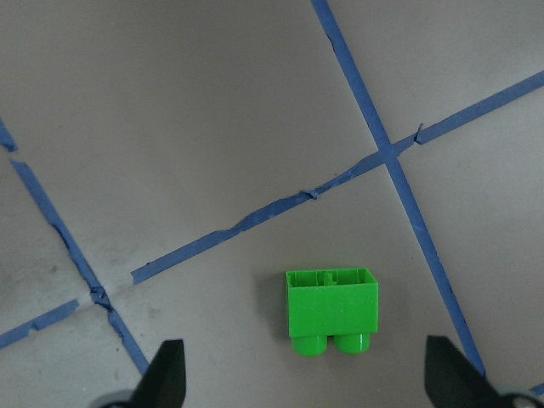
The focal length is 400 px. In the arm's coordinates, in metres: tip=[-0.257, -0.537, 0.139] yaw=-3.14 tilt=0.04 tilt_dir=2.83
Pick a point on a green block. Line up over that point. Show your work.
Green block: pixel (333, 302)
Spot straight below the gripper: (283, 258)
Error right in the image ~ 0.032 m
Error up in the image ~ -0.024 m
Image right, in the arm's axes = (cos(yaw), sin(yaw)) = (cos(-3.14), sin(-3.14)) = (-1.000, -0.002)
Image up, in the arm's axes = (-sin(yaw), cos(yaw)) = (0.002, -1.000)
Move = error right * image right + error up * image up = 0.032 * (-1.000, -0.002) + (-0.024) * (0.002, -1.000) = (-0.032, 0.024) m
New position = tip + move = (-0.257, -0.537) + (-0.032, 0.024) = (-0.289, -0.513) m
Distance to move = sqrt((-0.032)**2 + 0.024**2) = 0.040 m
Lined up before the move (within 0.02 m)? 0.040 >= 0.02, so no
